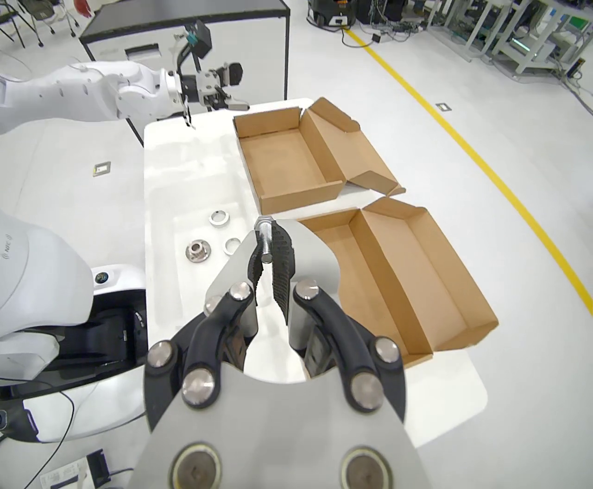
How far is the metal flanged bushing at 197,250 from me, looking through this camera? About 0.510 m.
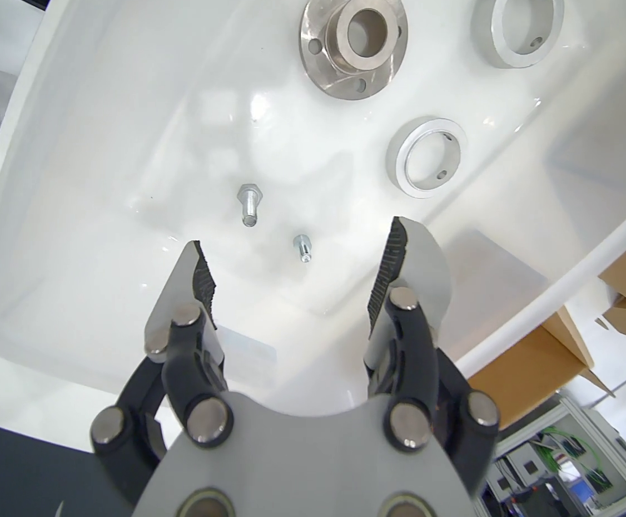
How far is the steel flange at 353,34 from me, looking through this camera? About 0.119 m.
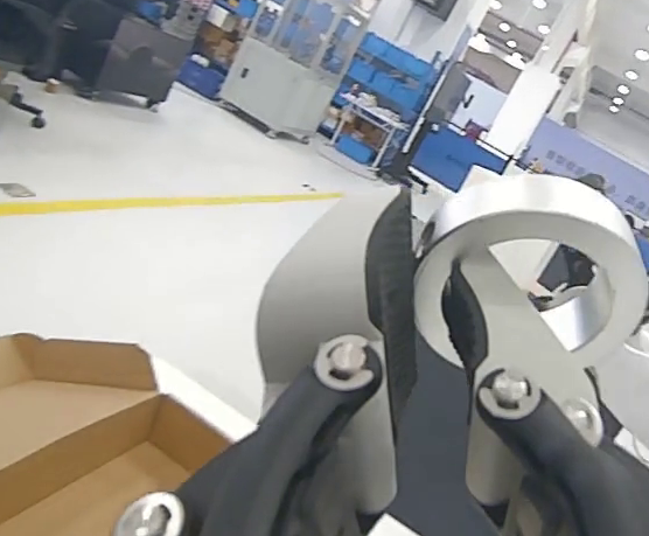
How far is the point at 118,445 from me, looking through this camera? About 0.657 m.
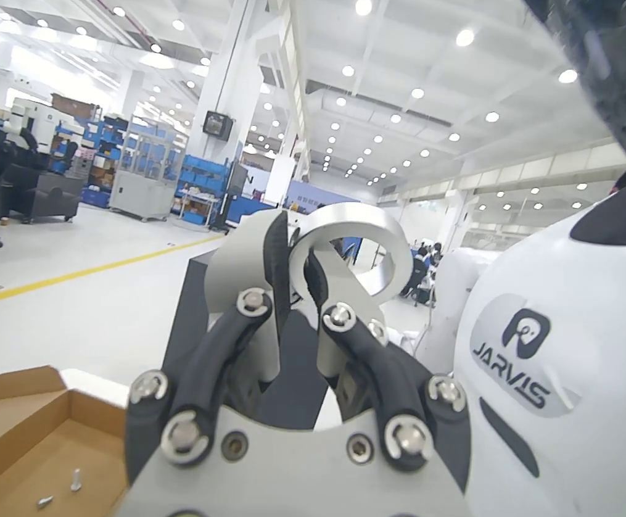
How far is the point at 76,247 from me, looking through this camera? About 3.362 m.
